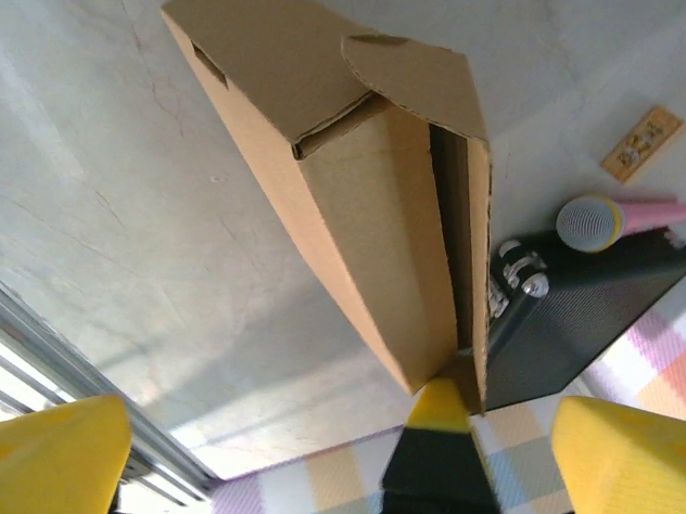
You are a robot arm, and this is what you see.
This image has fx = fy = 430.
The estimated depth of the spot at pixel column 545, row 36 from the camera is 0.267m.
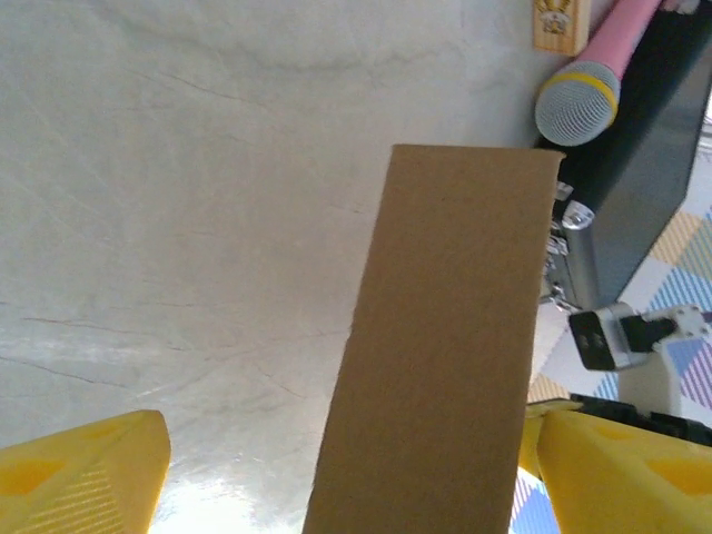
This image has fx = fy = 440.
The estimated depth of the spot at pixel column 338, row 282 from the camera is 0.258m.
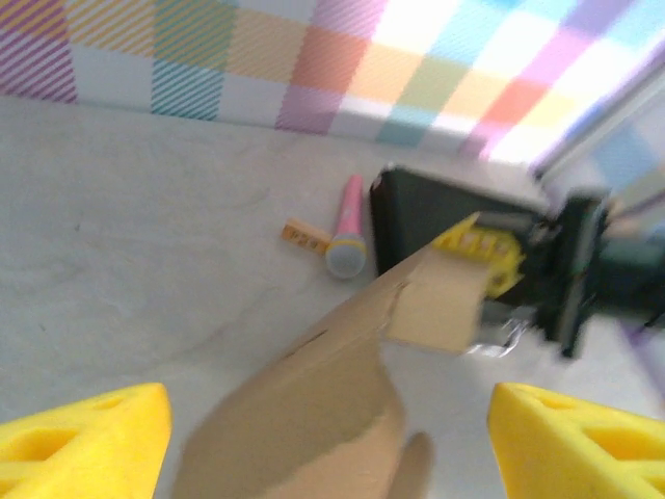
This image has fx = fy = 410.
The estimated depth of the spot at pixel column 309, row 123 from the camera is 0.635m.
